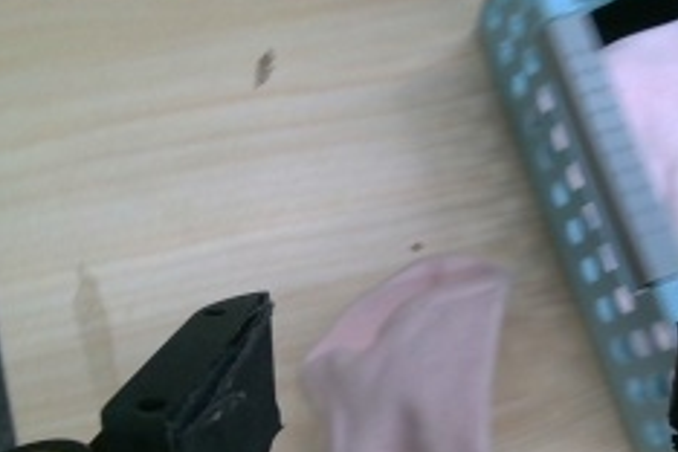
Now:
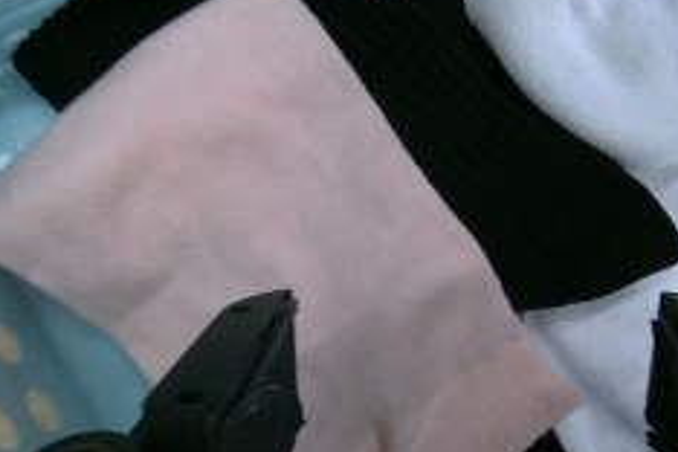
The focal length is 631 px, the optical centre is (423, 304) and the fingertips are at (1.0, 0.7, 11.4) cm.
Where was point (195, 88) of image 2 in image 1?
[651, 61]
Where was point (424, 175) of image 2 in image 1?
out of view
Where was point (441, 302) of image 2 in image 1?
out of view
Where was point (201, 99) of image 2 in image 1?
[653, 66]
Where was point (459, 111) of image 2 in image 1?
out of view
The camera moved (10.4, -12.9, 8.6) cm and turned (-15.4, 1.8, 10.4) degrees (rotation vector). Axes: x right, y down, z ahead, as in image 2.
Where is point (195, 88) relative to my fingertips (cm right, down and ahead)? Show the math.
Same point in image 1: (651, 61)
Lens distortion: small
Without the rotation = (651, 61) rotated by (15.4, -1.8, -10.4) degrees = (593, -202)
Parallax in x = 593 − 195 = 398 px
Pixels from centre = 593 − 423 = 170 px
Depth = (focal length × move right − pixels from centre × move ahead) ÷ parallax = (631 × 10.4 − 170 × 8.6) ÷ 398 = (6562.4 − 1462) ÷ 398 = 5100.4 ÷ 398 = 12.8 cm
Right of the camera = (x − centre x) × depth ÷ focal length = (195 − 423) × 12.8 ÷ 631 = -4.6 cm
Down from the camera = (y − centre y) × depth ÷ focal length = (88 − 304) × 12.8 ÷ 631 = -4.4 cm
Offset = (right, down, depth) − fingertips = (-4.6, -4.4, 12.8) − (1.0, 0.7, 11.4) = (-5.6, -5.1, 1.4) cm
Between the fingers? no
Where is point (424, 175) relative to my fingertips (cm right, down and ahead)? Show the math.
Same point in image 1: out of view, so can't triangulate
Depth by eye ≈ 13.3 cm
Right of the camera = (x − centre x) × depth ÷ focal length = (424 − 423) × 13.3 ÷ 631 = 0.0 cm
Down from the camera = (y − centre y) × depth ÷ focal length = (175 − 304) × 13.3 ÷ 631 = -2.7 cm
Offset = (right, down, depth) − fingertips = (0.0, -2.7, 13.3) − (1.0, 0.7, 11.4) = (-1.0, -3.4, 1.9) cm
Between the fingers? no
